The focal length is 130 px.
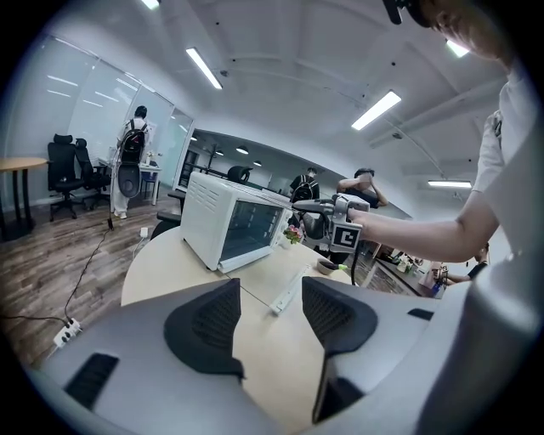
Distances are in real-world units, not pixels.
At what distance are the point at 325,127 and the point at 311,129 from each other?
39.8 centimetres

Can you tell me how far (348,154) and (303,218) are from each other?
3810 millimetres

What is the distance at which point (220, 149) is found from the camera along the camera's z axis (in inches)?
166.42

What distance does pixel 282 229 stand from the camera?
65.1 centimetres

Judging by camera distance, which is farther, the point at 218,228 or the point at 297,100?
the point at 297,100

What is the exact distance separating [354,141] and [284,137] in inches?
77.63

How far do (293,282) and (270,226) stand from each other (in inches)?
12.04

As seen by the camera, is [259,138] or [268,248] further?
[259,138]

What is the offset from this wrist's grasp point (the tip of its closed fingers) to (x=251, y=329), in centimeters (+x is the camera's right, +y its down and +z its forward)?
(-5.9, 20.4, 12.8)

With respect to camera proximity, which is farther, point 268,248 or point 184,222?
point 268,248

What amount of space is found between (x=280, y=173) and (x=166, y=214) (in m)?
4.04

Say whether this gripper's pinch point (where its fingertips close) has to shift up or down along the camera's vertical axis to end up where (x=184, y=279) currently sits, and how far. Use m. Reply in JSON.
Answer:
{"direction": "down", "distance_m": 0.117}

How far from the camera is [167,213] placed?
62.8 centimetres

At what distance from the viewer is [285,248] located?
2.508ft

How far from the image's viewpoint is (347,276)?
2.151ft

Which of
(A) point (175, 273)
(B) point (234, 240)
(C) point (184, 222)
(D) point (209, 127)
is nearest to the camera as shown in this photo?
(A) point (175, 273)

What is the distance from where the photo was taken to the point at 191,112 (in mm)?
2936

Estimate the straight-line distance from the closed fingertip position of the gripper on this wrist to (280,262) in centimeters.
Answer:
50.5

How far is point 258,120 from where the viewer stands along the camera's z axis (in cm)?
307.1

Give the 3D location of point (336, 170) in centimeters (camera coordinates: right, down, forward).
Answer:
(174.9, -132.4, 322.1)

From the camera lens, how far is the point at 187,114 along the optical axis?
2.83 metres

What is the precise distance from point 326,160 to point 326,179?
1127 millimetres

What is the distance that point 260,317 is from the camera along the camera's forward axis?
278 mm

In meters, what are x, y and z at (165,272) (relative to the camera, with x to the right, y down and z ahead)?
(-0.302, 0.153, 0.280)

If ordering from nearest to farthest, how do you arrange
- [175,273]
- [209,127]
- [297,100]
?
[175,273] → [297,100] → [209,127]

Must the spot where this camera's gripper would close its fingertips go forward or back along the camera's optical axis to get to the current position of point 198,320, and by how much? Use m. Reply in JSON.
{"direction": "back", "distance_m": 0.063}

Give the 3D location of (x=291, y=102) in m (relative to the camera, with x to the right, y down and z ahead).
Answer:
(0.511, -3.142, 2.749)
